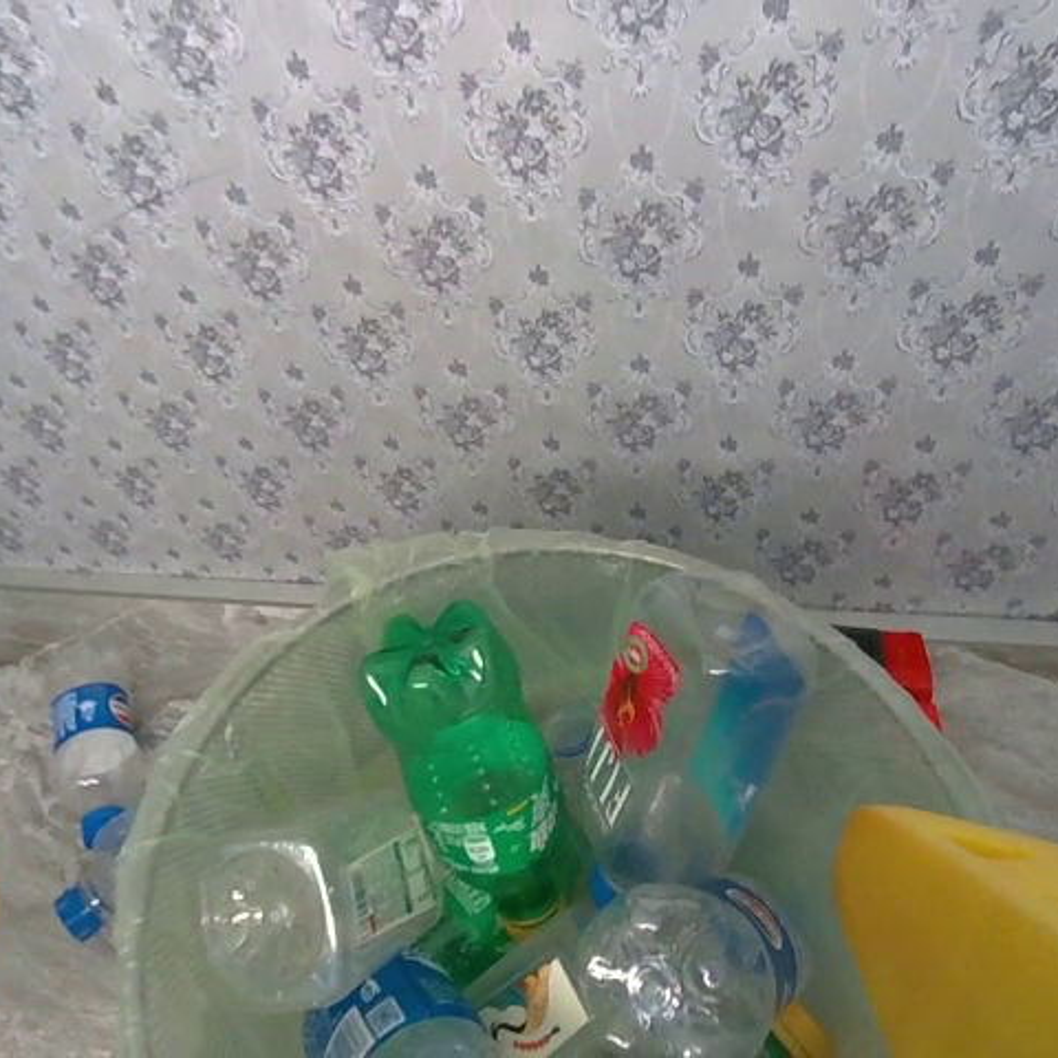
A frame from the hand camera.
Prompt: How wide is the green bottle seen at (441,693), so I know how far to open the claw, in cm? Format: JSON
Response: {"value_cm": 6.0}

